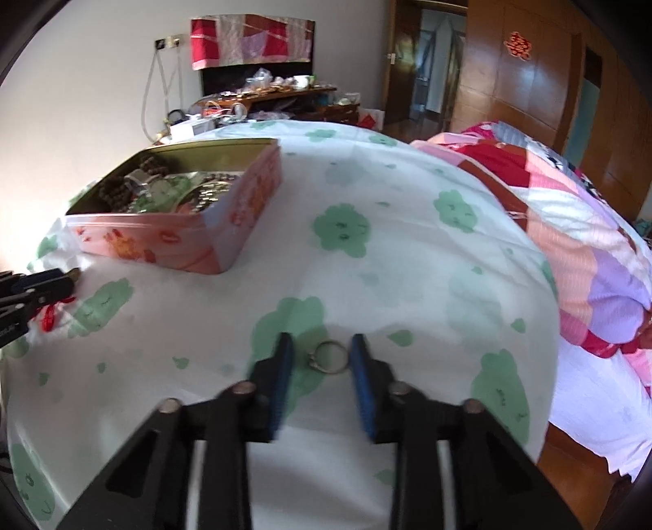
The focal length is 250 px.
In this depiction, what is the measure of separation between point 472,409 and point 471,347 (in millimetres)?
67

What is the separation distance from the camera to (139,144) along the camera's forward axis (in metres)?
1.020

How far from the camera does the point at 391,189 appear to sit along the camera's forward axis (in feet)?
0.784

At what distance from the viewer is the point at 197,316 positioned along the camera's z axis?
13.6 cm

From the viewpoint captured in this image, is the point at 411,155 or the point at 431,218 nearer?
the point at 431,218

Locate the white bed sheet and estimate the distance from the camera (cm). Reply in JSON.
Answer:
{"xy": [407, 265], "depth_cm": 16.4}

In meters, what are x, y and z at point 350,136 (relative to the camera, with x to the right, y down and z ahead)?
(0.050, -0.218, 0.341)

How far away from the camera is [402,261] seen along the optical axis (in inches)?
6.57

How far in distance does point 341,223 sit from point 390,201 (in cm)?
6.5

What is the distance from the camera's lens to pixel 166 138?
1.049 metres

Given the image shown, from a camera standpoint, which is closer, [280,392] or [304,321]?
[280,392]

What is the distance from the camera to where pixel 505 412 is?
0.286 feet

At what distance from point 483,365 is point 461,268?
76 millimetres

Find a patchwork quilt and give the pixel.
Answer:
(571, 228)

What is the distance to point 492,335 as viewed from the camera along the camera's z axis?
121mm

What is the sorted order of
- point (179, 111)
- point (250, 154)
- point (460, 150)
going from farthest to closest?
point (179, 111) → point (460, 150) → point (250, 154)

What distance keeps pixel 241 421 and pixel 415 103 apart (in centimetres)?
443.5

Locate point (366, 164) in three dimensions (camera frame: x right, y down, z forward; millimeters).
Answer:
(58, -138, 277)

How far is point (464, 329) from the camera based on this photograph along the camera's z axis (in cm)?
12.7

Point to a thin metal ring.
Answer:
(328, 357)
